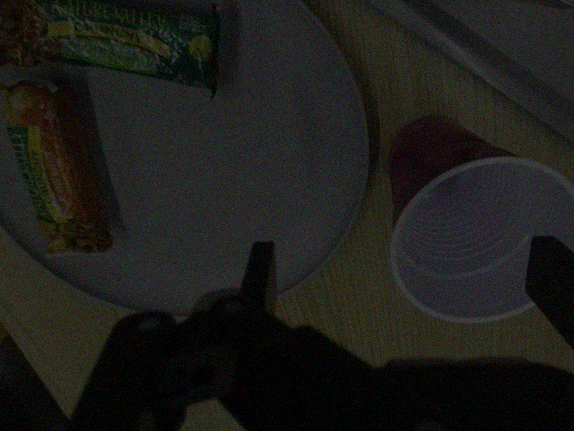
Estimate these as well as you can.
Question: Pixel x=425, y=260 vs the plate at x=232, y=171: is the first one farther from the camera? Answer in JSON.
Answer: {"value": false}

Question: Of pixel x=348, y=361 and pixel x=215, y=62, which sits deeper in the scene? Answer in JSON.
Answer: {"value": "pixel x=215, y=62"}

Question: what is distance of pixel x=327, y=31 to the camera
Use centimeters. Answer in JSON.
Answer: {"value_cm": 27.2}

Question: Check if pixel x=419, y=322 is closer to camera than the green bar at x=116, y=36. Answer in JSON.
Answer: {"value": false}

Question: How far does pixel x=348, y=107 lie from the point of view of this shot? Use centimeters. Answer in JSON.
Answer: {"value_cm": 30.1}

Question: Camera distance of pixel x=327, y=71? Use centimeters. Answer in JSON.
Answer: {"value_cm": 29.0}

